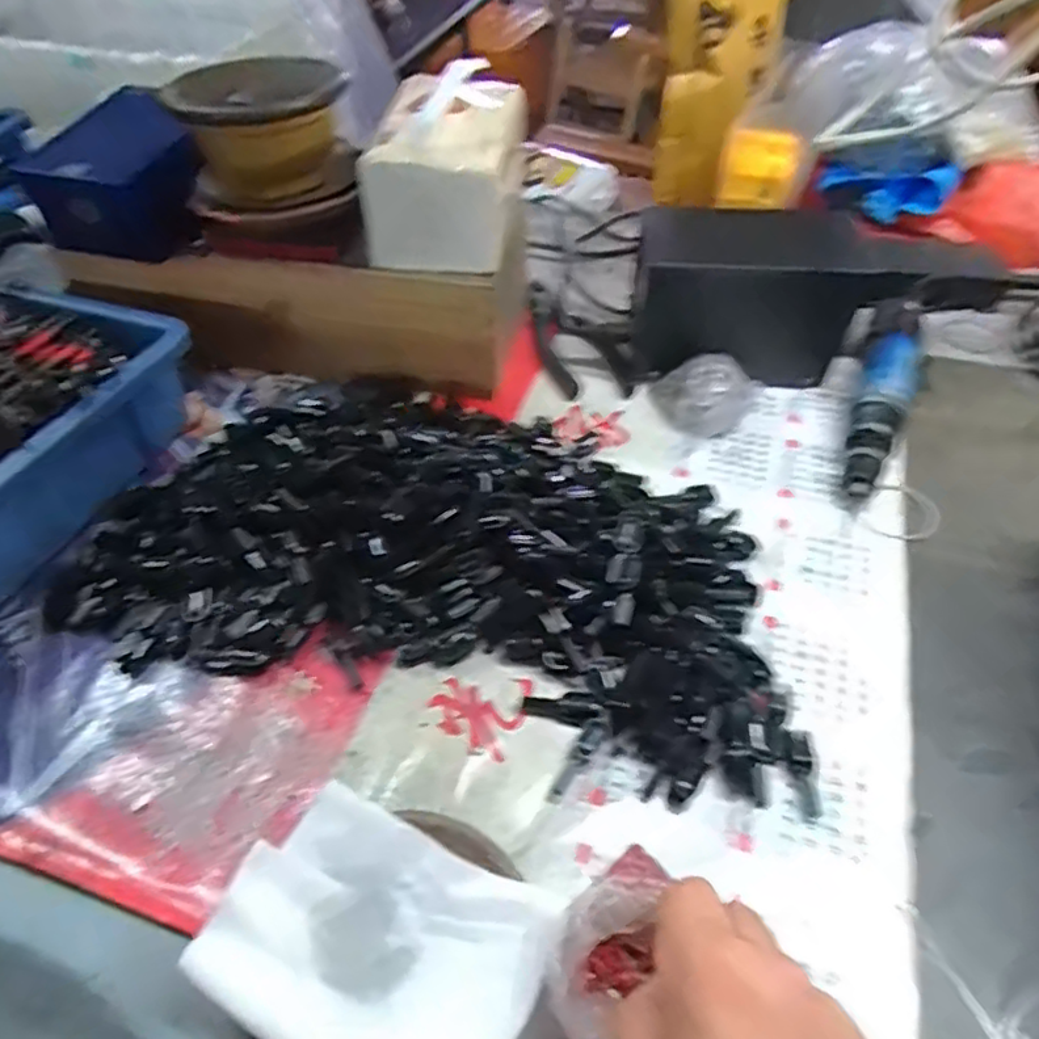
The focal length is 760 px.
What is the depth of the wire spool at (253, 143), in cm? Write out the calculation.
Opposite edges: (159, 91), (344, 91)
Actual size across the line of sight ≈ 12.6 cm
Apparent size = 344 − 159 = 185 px
Distance from the camera = focal length × actual size / apparent size = 760 × 12.6 / 185 = 51.8 cm
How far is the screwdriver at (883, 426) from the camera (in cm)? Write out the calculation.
Opposite edges: (900, 329), (859, 504)
Actual size across the line of sight ≈ 12.8 cm
Apparent size = √((900 − 859)² + (504 − 329)²) = 180 px
Distance from the camera = focal length × actual size / apparent size = 760 × 12.8 / 180 = 54.0 cm
